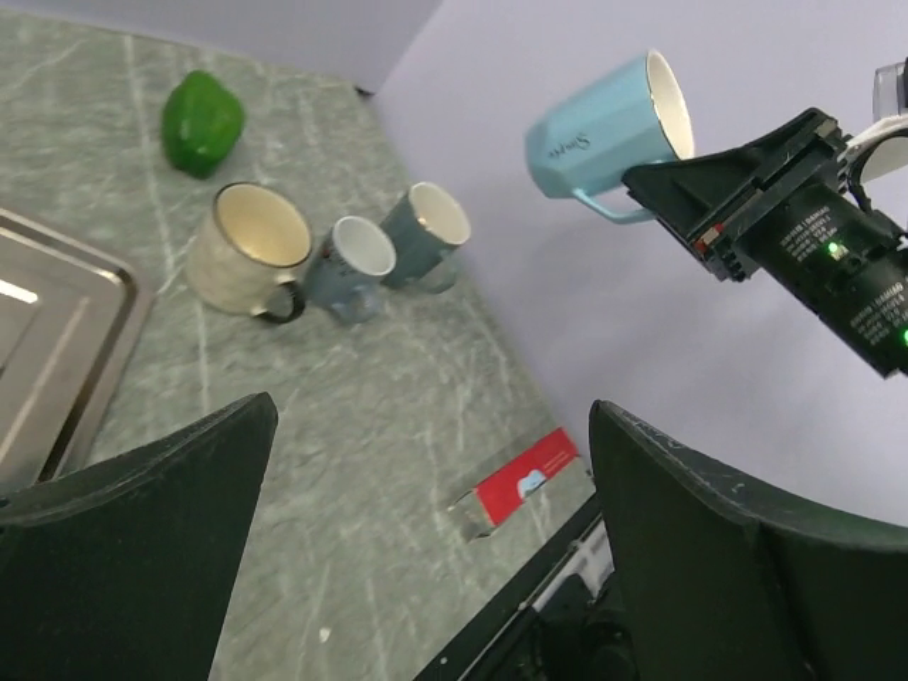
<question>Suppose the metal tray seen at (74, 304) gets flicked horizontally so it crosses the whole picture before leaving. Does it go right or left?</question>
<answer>right</answer>
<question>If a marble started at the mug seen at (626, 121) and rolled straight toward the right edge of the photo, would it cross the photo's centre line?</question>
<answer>no</answer>
